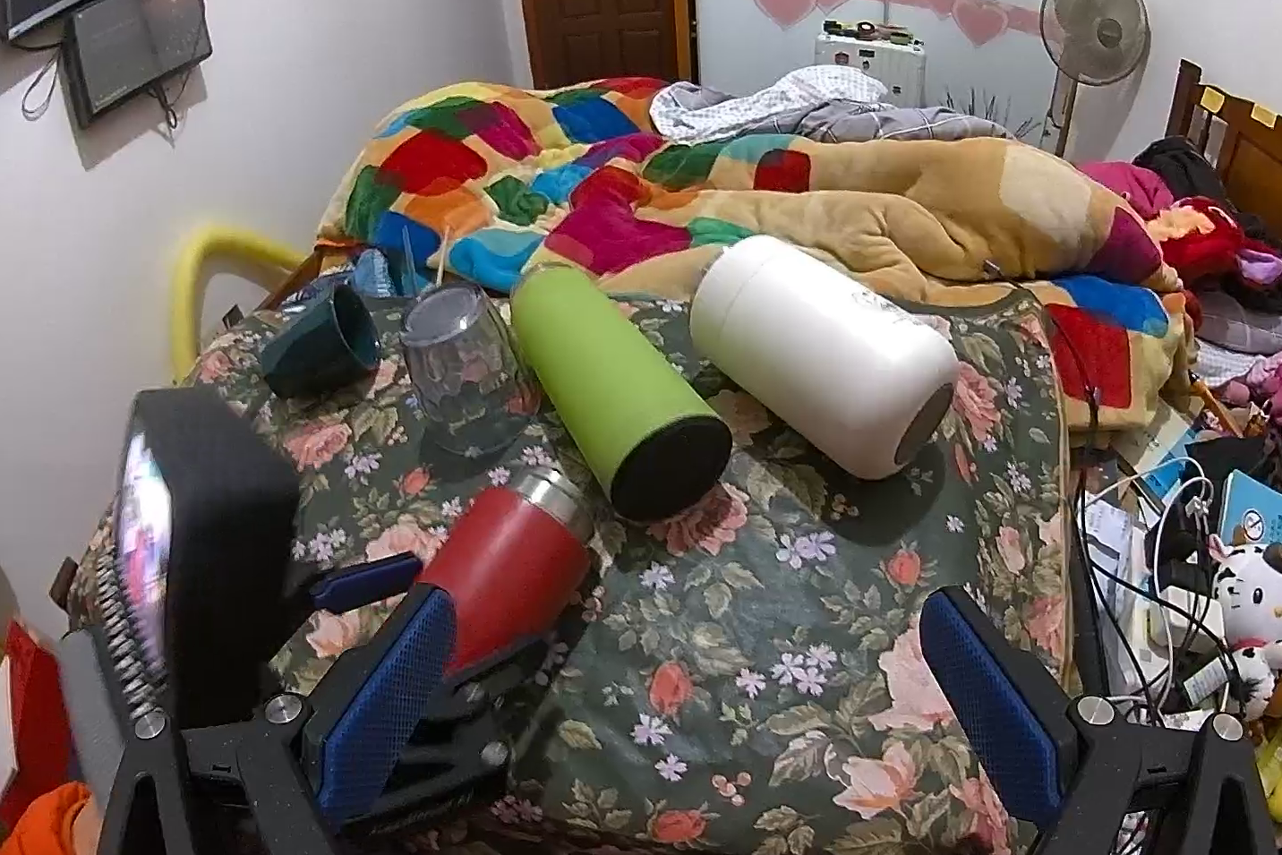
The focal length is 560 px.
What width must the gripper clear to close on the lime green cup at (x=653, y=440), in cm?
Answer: Somewhere near 6.2 cm.
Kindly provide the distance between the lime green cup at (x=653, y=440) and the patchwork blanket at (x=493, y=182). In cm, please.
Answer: About 71.0 cm apart.
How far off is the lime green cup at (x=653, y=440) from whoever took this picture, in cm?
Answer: It's roughly 24.0 cm from the lens.
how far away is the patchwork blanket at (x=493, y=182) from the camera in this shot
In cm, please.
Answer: It's 75.9 cm away.
